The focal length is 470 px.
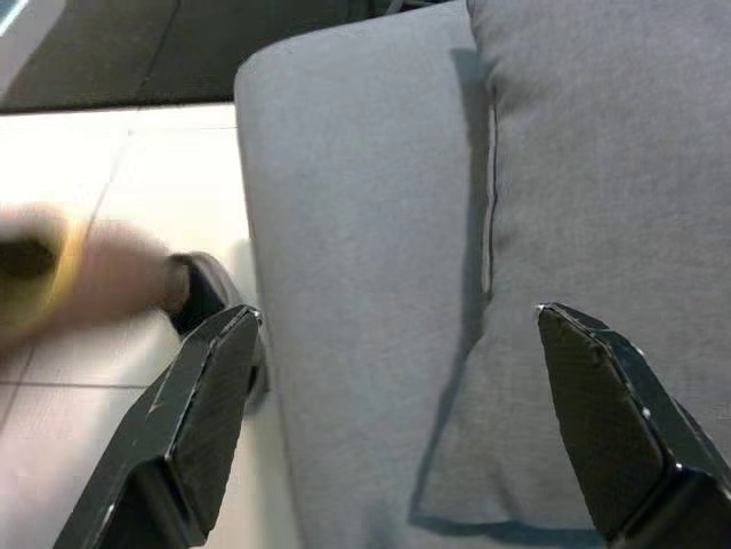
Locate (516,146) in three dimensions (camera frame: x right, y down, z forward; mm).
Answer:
(86, -72, 269)

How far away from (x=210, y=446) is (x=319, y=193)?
277 millimetres

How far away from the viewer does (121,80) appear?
1.00 m

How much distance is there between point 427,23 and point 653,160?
0.30m

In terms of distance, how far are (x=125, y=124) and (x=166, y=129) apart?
102mm

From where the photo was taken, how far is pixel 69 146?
36.52 inches

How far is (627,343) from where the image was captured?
0.09 metres

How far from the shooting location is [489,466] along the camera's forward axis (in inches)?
7.61

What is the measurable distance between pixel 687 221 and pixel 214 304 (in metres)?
0.52

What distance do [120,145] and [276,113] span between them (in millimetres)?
659

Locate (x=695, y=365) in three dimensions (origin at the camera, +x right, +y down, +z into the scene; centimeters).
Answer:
(11.7, 3.4, 16.5)

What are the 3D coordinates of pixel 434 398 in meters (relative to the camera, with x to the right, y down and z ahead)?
(0.035, 0.068, 0.249)

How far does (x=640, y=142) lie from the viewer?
0.711ft

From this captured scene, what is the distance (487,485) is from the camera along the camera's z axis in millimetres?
192

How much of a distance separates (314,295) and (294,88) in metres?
0.22

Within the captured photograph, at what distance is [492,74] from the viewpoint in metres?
0.33

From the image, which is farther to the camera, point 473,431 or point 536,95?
point 536,95

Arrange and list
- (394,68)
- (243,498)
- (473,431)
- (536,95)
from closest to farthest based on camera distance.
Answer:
(473,431), (536,95), (394,68), (243,498)

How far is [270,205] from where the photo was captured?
13.64 inches

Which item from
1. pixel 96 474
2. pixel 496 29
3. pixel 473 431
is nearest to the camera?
pixel 96 474

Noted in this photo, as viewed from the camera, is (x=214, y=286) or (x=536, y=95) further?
(x=214, y=286)

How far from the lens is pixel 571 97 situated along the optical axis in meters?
0.25

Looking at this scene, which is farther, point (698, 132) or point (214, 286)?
point (214, 286)
